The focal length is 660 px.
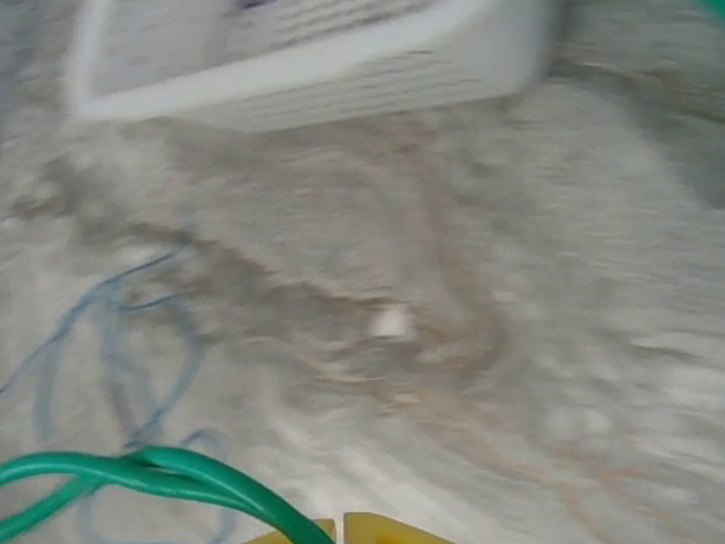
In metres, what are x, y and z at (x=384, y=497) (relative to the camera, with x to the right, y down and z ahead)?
(0.010, 0.101, 0.288)

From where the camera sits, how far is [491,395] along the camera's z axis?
10.80 inches

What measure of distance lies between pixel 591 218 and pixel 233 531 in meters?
0.233

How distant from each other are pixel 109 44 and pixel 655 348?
1.027 feet

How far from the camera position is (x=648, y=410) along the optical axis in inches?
9.38

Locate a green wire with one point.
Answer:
(220,482)

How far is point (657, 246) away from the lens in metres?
0.254

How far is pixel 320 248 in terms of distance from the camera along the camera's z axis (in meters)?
0.354

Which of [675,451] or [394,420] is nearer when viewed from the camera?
[675,451]

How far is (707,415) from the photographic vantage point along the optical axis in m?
0.227

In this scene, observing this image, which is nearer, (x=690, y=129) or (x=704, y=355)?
(x=704, y=355)

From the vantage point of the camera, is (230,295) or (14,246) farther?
(14,246)

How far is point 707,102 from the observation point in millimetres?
259

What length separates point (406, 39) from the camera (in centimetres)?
21.6

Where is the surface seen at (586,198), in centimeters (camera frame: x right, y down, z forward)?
(9.2, -3.0, 27.6)

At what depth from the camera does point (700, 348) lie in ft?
0.770

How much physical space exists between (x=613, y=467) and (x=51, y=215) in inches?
19.04

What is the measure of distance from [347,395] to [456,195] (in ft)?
0.359
